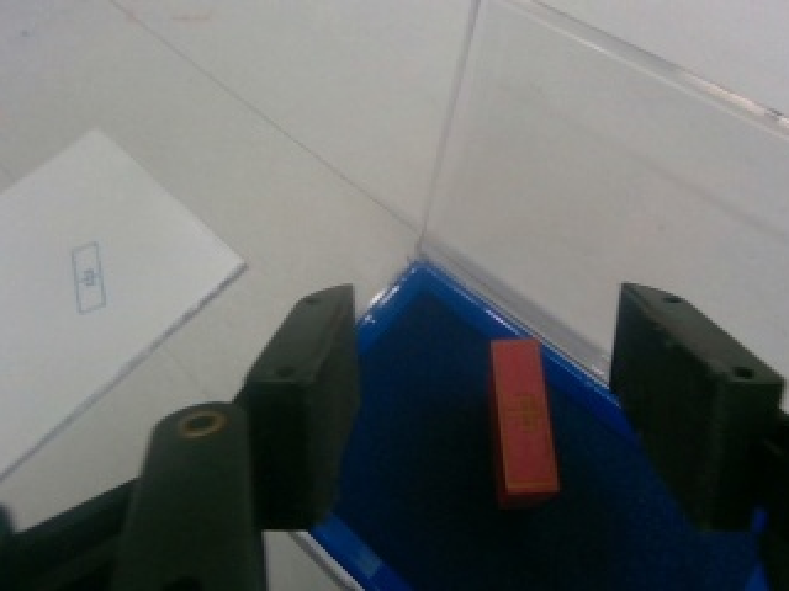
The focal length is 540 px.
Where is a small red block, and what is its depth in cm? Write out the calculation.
Pixel: (523, 417)
Endpoints: (520, 338), (528, 502)
Apparent size = √((528 - 520)² + (502 - 338)²) = 164 px
Real size ≈ 3.9 cm
Distance = focal length · real size / apparent size = 540 · 3.9 / 164 = 12.8 cm
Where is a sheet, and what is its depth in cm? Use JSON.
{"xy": [53, 333], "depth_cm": 18.9}
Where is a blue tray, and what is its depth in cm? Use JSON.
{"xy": [410, 481], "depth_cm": 14.5}
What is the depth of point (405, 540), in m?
0.139
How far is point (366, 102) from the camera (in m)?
0.231
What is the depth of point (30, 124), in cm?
23.7
